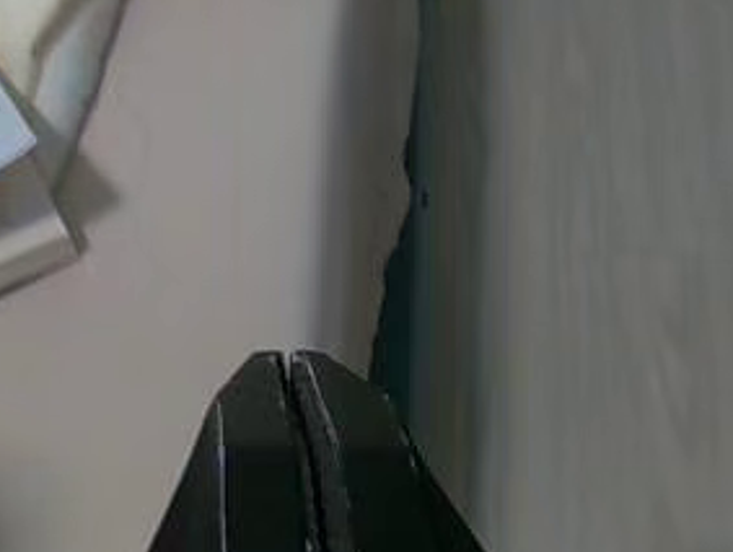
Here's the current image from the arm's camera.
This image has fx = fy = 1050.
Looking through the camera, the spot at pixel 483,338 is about 0.83 metres away.
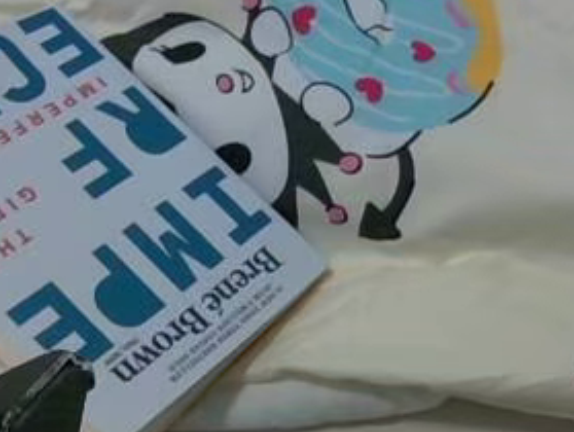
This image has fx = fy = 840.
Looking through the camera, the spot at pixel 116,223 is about 0.37 metres away.
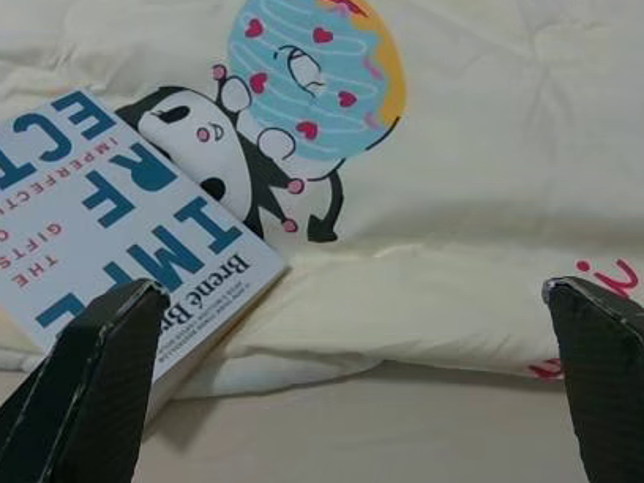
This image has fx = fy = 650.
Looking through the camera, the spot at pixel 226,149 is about 0.41 metres away.
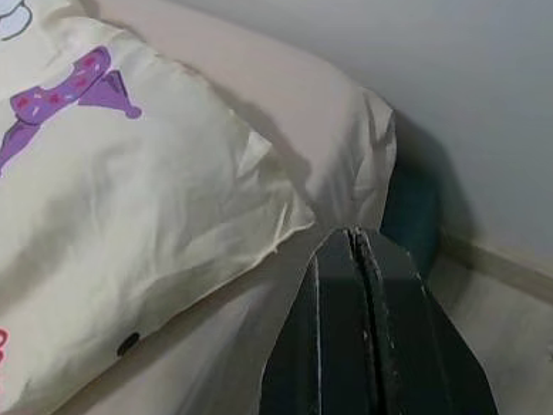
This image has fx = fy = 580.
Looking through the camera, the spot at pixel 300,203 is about 0.46 metres away.
